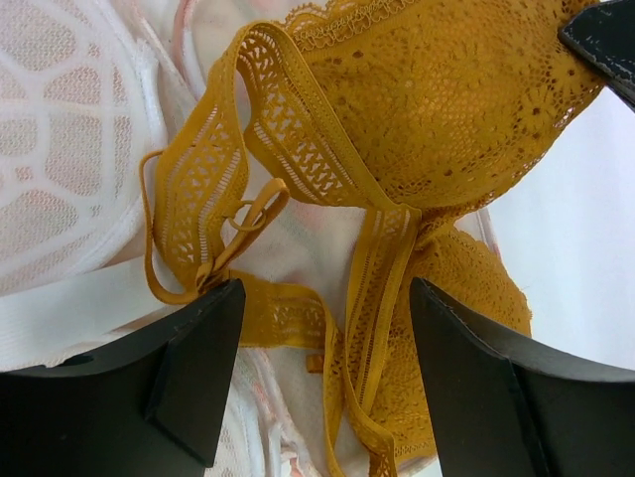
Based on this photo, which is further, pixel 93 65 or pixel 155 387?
pixel 93 65

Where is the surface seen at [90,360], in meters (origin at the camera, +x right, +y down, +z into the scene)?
(-0.045, 0.023, 0.075)

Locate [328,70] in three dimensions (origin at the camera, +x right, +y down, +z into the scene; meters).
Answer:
(0.002, -0.056, 0.129)

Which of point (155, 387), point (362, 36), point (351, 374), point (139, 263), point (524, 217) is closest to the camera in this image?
point (155, 387)

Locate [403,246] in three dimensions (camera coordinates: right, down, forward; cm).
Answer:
(4.2, 0.4, 20.3)

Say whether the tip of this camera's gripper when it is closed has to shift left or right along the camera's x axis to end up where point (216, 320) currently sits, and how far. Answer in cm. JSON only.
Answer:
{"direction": "left", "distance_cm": 3.3}

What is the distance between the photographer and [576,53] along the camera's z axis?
13.6cm

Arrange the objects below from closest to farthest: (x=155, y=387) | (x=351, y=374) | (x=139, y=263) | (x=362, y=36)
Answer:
(x=155, y=387) → (x=362, y=36) → (x=139, y=263) → (x=351, y=374)

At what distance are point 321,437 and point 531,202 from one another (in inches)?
9.43

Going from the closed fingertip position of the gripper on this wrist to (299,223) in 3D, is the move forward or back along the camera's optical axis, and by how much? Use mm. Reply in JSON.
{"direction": "forward", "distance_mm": 60}

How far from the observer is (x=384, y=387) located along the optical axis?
0.195 m

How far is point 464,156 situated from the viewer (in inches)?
5.53

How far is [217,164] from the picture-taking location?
0.125 metres

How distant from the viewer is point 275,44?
0.120 metres

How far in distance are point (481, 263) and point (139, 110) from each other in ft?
0.633

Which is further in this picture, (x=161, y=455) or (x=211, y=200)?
(x=211, y=200)

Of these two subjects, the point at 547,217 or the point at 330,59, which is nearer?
the point at 330,59

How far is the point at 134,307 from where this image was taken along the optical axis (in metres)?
0.150

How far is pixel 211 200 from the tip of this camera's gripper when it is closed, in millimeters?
54

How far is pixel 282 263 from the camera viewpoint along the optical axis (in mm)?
202

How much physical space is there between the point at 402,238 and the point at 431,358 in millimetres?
92

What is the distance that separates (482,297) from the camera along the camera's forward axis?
0.716ft

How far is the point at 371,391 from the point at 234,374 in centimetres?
6.8

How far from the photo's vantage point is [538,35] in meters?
0.136

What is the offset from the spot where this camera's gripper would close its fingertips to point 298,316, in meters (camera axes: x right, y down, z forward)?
(-0.013, 0.020, 0.046)

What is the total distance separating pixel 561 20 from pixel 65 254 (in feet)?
0.653
